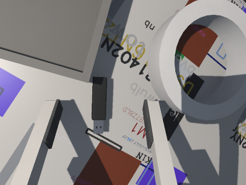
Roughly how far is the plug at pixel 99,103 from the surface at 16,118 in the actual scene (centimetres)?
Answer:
6.7 centimetres
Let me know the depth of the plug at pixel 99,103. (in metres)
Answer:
0.132 metres
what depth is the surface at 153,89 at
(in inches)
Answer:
6.0 inches
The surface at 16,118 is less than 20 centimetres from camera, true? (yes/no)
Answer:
Yes
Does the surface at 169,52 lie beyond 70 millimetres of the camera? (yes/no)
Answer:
Yes
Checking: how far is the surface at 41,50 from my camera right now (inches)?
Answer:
4.9 inches
